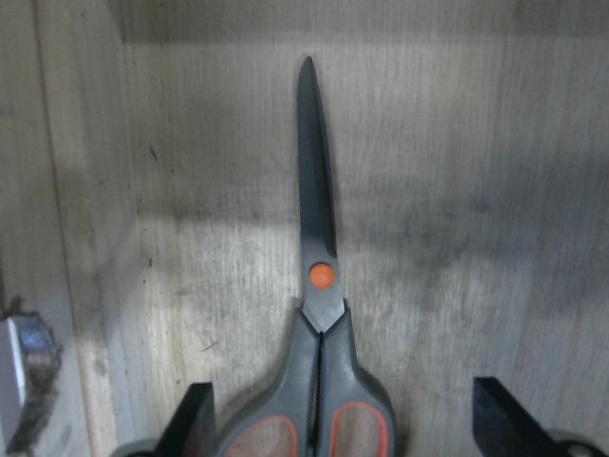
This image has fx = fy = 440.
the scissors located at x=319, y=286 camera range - 17 centimeters.
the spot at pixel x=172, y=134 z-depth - 17 centimeters.
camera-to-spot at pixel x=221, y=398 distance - 19 centimeters.
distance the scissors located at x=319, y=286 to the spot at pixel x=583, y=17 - 14 centimeters.
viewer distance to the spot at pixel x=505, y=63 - 16 centimeters.
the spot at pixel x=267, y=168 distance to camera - 17 centimeters.
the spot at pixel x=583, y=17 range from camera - 16 centimeters.
